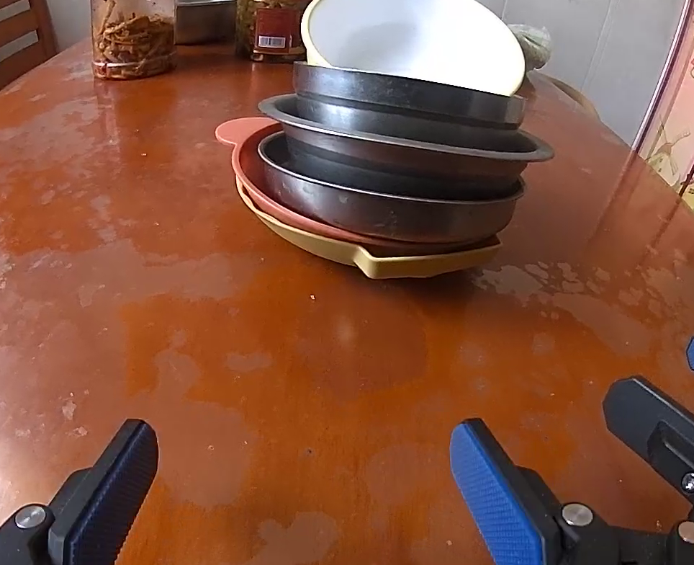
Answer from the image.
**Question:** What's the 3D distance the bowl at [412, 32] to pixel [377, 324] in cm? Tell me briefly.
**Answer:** My estimate is 17.1 cm.

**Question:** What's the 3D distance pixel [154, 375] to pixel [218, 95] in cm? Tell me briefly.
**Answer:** My estimate is 30.3 cm.

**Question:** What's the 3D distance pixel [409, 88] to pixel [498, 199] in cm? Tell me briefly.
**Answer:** My estimate is 6.0 cm.

